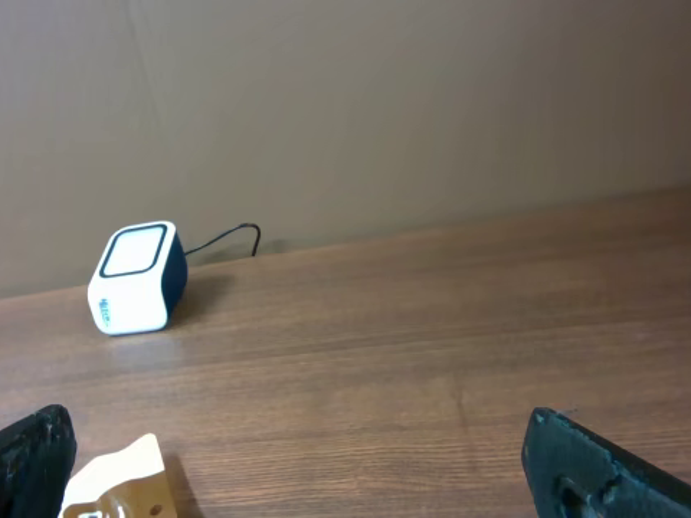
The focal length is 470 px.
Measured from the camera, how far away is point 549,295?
0.453 meters

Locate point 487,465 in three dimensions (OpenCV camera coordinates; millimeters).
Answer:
(87, 128, 298)

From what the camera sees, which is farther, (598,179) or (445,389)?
(598,179)

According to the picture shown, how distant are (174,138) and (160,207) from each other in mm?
99

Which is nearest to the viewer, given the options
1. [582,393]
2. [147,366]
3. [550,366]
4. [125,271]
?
[582,393]

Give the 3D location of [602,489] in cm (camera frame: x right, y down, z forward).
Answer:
(3.9, 3.6, 7.6)

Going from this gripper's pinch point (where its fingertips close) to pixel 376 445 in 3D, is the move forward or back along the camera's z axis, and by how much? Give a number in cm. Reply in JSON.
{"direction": "forward", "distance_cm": 22.9}

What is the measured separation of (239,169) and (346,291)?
0.218m

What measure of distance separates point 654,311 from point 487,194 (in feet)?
0.843

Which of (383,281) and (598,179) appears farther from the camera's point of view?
(598,179)

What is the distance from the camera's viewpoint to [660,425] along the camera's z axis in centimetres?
30.9

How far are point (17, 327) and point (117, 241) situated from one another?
187mm

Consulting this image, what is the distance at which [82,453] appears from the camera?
0.351m

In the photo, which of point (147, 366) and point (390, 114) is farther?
point (390, 114)

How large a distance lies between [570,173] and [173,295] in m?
0.509

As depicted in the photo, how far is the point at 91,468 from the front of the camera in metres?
0.308

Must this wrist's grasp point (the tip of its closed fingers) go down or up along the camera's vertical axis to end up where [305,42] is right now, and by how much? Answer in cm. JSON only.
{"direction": "up", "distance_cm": 28.4}

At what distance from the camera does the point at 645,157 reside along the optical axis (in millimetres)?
606

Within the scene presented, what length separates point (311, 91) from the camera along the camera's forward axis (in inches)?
21.92

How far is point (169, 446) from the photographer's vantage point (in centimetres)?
34.7

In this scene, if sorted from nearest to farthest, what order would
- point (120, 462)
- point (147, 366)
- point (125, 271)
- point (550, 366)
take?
point (120, 462), point (550, 366), point (147, 366), point (125, 271)

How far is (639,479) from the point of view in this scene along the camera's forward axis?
6.9cm

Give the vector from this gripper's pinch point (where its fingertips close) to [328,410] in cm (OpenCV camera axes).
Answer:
(-0.4, 8.2, 26.5)

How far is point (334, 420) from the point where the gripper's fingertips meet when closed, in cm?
26.9

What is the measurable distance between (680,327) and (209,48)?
534mm

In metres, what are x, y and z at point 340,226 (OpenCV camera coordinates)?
(-0.008, -0.044, 0.634)

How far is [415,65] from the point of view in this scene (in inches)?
21.61
